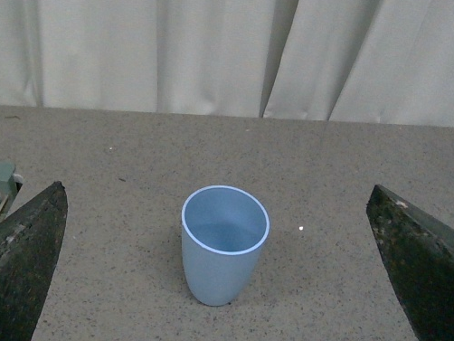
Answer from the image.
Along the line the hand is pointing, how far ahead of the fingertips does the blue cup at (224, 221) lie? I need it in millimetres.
197 mm
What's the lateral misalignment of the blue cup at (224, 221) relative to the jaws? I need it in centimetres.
3.6 cm to the right
